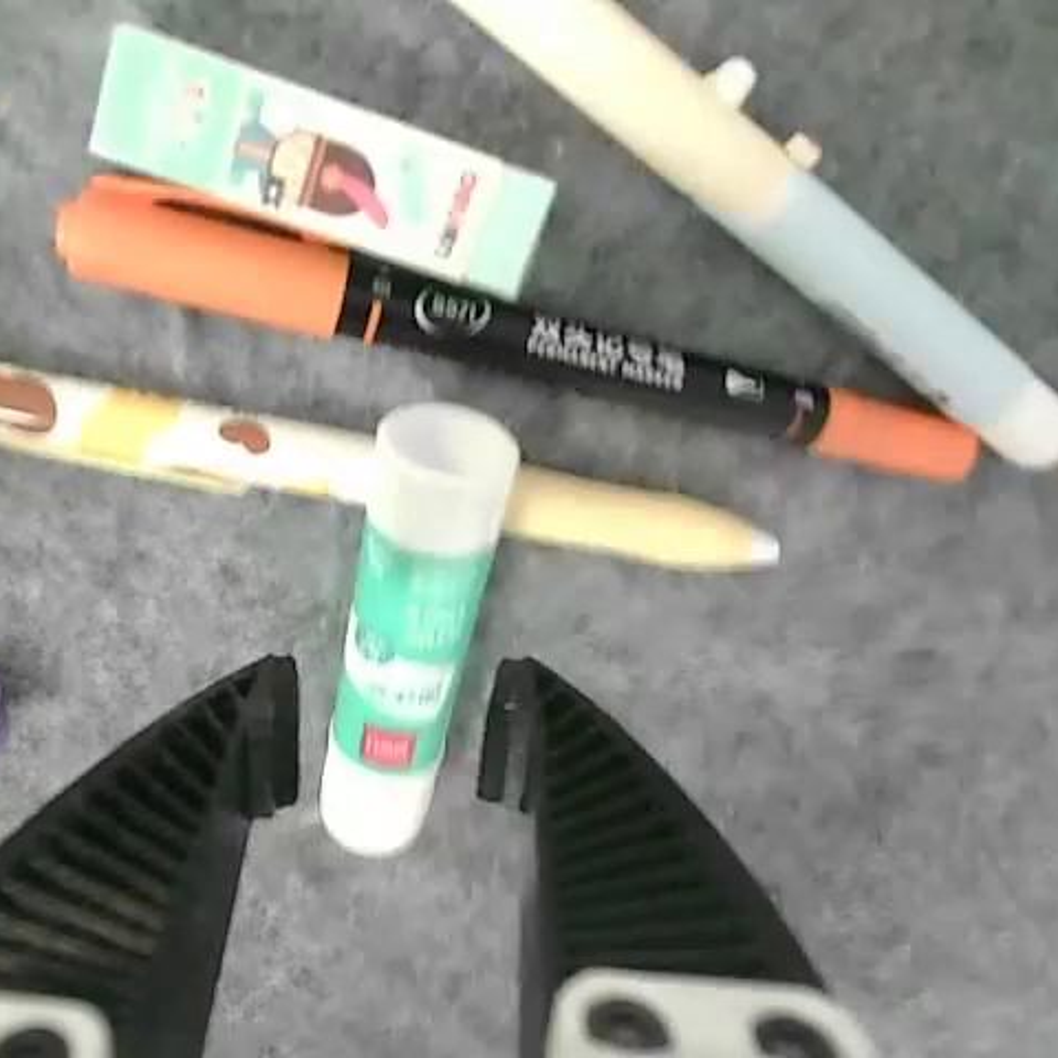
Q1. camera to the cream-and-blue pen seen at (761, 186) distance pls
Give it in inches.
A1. 5.4

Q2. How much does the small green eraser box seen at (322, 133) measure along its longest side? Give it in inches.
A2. 2.4

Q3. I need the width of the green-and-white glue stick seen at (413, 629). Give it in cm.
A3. 1.9

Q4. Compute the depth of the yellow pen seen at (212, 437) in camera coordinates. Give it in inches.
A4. 6.1

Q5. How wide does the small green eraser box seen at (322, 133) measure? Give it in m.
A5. 0.017

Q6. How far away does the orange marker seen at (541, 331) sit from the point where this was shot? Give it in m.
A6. 0.150

